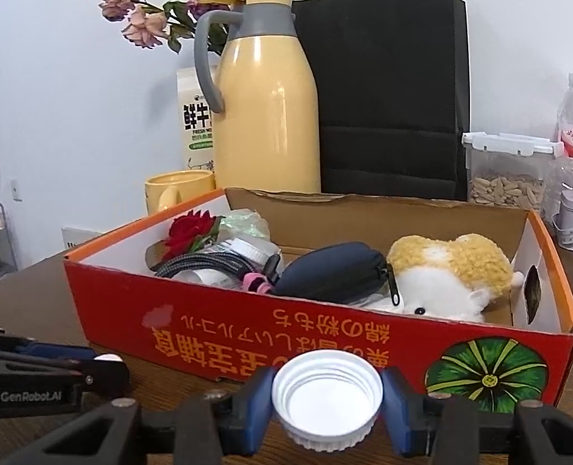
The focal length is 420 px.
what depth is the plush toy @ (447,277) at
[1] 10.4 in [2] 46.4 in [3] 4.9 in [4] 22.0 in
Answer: [1]
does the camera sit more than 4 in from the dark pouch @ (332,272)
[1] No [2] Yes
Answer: [2]
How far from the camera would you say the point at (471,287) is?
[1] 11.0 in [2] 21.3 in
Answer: [1]
